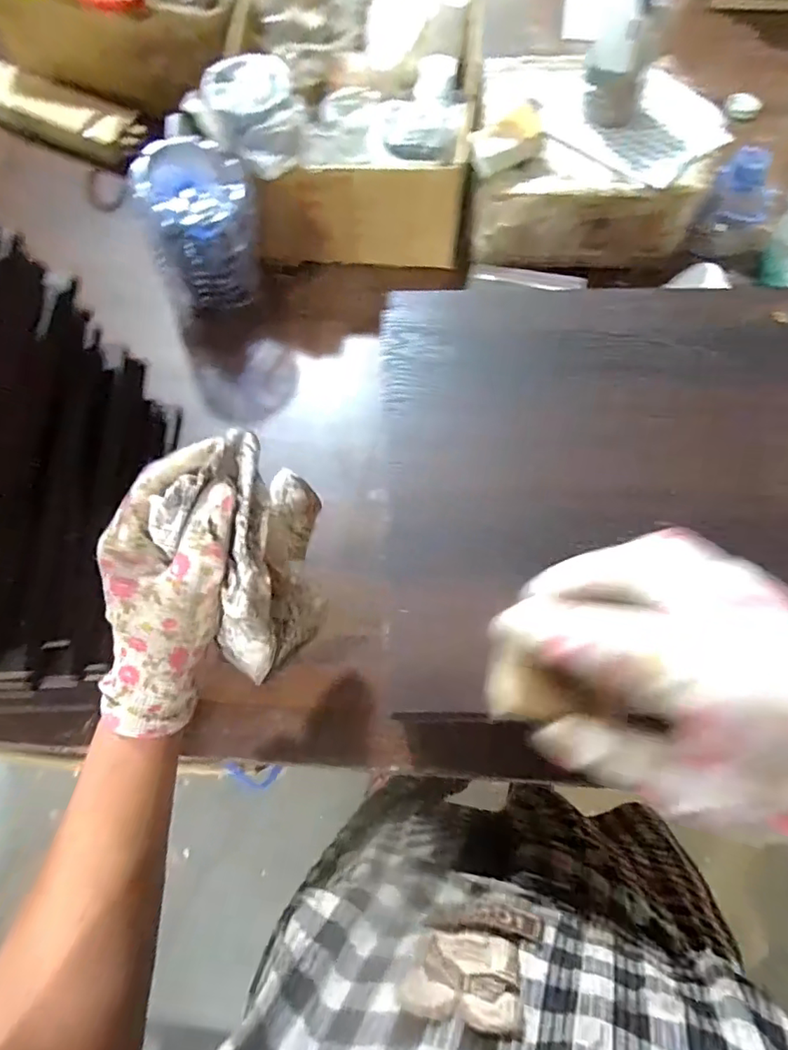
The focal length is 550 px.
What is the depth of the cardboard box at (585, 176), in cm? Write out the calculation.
Endpoints: (476, 174), (715, 174)
Actual size ≈ 25.0 cm
Size in pixels = 715 − 476 = 239 px
Depth = focal length × actual size / size in pixels = 550 × 25.0 / 239 = 57.5 cm
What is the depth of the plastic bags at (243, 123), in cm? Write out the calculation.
Endpoints: (203, 73), (300, 150)
Actual size ≈ 11.4 cm
Size in pixels = √((300 − 203)² + (150 − 73)²) = 124 px
Depth = focal length × actual size / size in pixels = 550 × 11.4 / 124 = 50.6 cm
